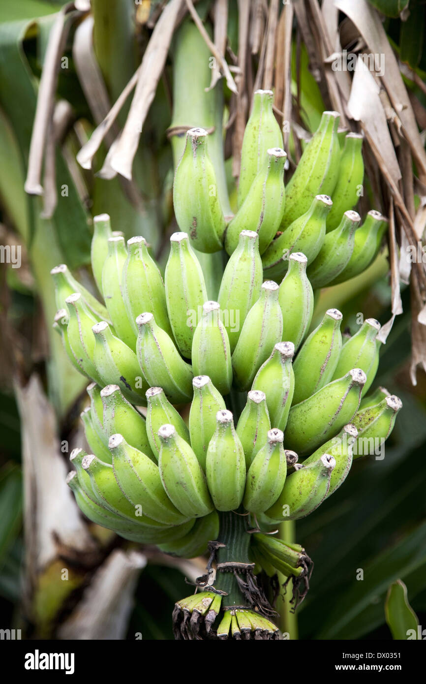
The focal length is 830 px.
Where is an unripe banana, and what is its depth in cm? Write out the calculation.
Pixel: (184, 290)
Endpoints: (181, 233), (187, 357)
Apparent span = √((187 − 181)² + (357 − 233)²) = 124 px
Real span ≈ 12.3 cm
Distance = focal length × real span ÷ apparent span = 830 × 12.3 ÷ 124 = 82.3 cm
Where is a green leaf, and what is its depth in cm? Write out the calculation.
Pixel: (399, 611)
Endpoints: (396, 580), (403, 639)
Apparent span = √((403 − 396)² + (639 − 580)²) = 59 px
Real span ≈ 7.0 cm
Distance = focal length × real span ÷ apparent span = 830 × 7.0 ÷ 59 = 98.5 cm
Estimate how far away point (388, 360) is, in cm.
141.3
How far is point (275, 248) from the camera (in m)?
0.888
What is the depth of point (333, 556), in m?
1.463
